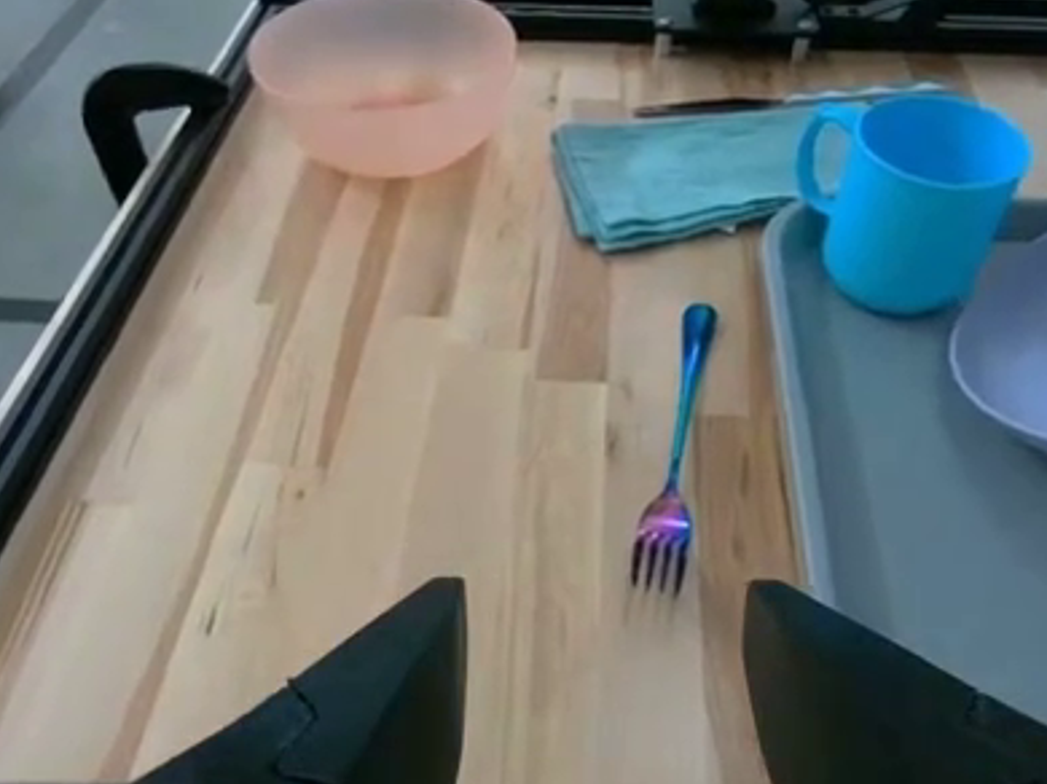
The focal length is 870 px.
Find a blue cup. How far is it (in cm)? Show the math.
Position in the image: (906, 256)
Opposite edges: (849, 297), (940, 96)
Size in the image = √((940 - 849)² + (297 - 96)²) = 221 px
Real size ≈ 11.3 cm
Depth = focal length × real size / size in the image = 870 × 11.3 / 221 = 44.5 cm
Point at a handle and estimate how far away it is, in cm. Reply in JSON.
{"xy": [699, 318], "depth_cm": 48.7}
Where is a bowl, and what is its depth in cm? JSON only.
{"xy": [382, 63], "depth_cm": 66.9}
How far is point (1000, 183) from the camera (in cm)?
41.5
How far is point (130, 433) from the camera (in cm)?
44.1
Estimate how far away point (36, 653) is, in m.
0.36
